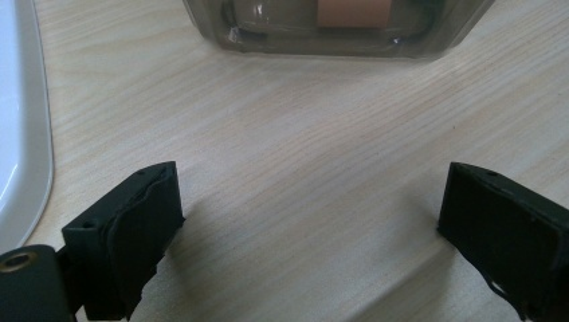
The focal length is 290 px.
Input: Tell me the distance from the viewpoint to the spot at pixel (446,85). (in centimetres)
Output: 12.8 centimetres
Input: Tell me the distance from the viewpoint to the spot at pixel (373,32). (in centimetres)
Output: 13.9 centimetres
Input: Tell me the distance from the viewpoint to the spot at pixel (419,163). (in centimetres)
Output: 11.2 centimetres
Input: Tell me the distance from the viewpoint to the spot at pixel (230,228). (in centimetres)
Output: 10.2 centimetres
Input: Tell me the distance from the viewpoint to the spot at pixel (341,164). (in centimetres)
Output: 11.2 centimetres
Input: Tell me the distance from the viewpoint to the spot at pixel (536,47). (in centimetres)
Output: 13.7 centimetres
